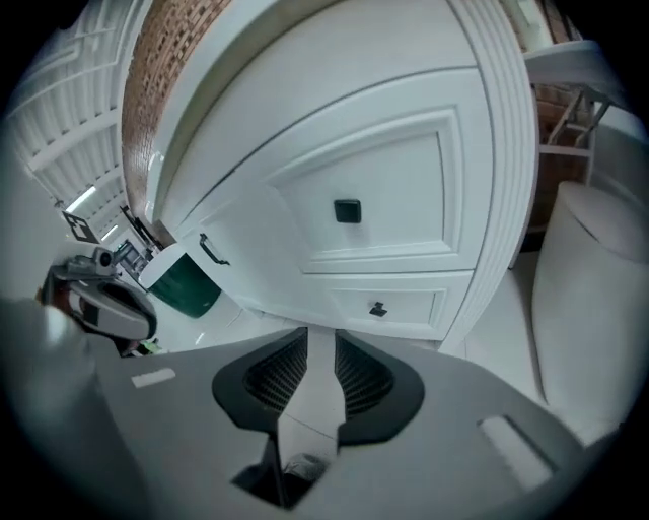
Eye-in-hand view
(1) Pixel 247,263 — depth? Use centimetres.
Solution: roughly 38.4 cm
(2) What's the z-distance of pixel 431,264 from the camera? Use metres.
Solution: roughly 0.175 m
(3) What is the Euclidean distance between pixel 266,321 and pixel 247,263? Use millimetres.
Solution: roughly 532 mm
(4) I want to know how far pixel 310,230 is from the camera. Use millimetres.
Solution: roughly 225 mm
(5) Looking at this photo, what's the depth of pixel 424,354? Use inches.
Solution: roughly 2.3 in
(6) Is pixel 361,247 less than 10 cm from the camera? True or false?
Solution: false
